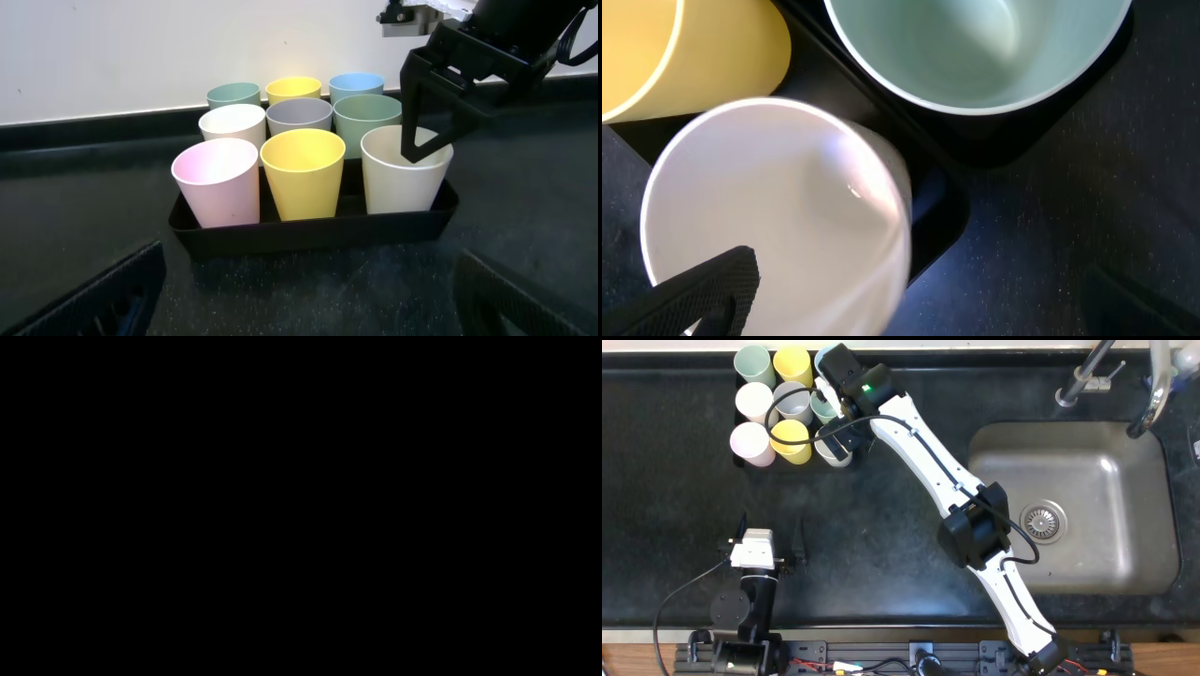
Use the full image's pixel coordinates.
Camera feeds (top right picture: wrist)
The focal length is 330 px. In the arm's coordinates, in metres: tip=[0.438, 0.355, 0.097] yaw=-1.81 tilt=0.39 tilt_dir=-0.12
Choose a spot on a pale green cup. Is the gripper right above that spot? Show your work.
Pale green cup: at (971, 31)
Going straight down, the gripper lands at: (927, 209)
Gap right in the picture: about 0.018 m
Gap up in the picture: about 0.086 m
Picture right, in the arm's axes = (cos(yaw), sin(yaw)) = (cos(-1.81), sin(-1.81)) = (-0.237, -0.972)
Picture up, in the arm's axes = (-sin(yaw), cos(yaw)) = (0.972, -0.237)
Move = gap right * picture right + gap up * picture up = 0.018 * (-0.237, -0.972) + 0.086 * (0.972, -0.237) = (0.079, -0.038) m
Target = tip + move = (0.438, 0.355) + (0.079, -0.038) = (0.517, 0.317) m
Length of the move = sqrt(0.079^2 + (-0.038)^2) = 0.088 m
Lined up (within 0.02 m)? 0.088 >= 0.02, so no
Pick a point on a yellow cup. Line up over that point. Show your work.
Yellow cup: at (655, 31)
Going straight down, the gripper lands at: (927, 209)
Gap right in the picture: about -0.113 m
Gap up in the picture: about 0.079 m
Picture right, in the arm's axes = (cos(yaw), sin(yaw)) = (cos(-1.81), sin(-1.81)) = (-0.237, -0.972)
Picture up, in the arm's axes = (-sin(yaw), cos(yaw)) = (0.972, -0.237)
Move = gap right * picture right + gap up * picture up = -0.113 * (-0.237, -0.972) + 0.079 * (0.972, -0.237) = (0.104, 0.091) m
Target = tip + move = (0.438, 0.355) + (0.104, 0.091) = (0.542, 0.446) m
Length of the move = sqrt(0.104^2 + 0.091^2) = 0.138 m
Lined up before the move (within 0.02 m)? 0.138 >= 0.02, so no
